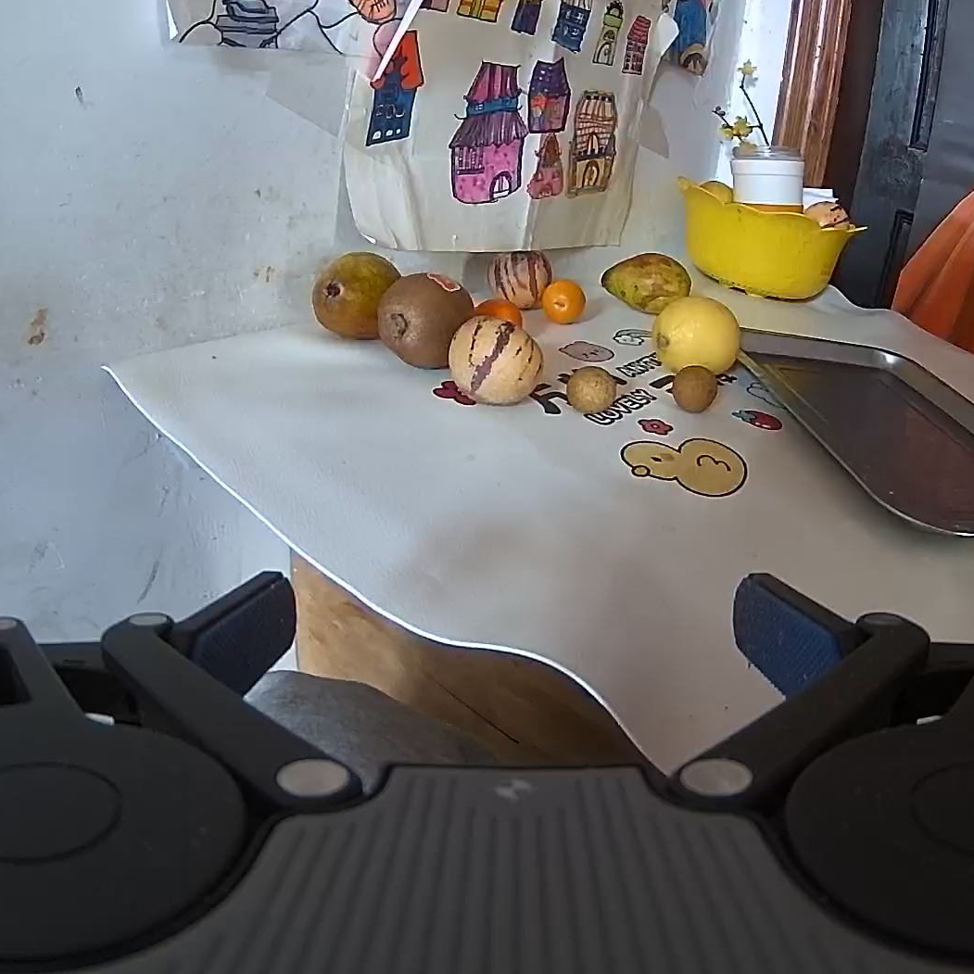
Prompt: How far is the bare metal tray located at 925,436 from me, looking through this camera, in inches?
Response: 16.4 inches.

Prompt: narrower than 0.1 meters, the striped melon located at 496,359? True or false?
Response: True

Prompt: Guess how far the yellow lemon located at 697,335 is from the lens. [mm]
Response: Close to 423 millimeters.

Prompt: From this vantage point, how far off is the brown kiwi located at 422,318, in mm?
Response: Its depth is about 369 millimeters.

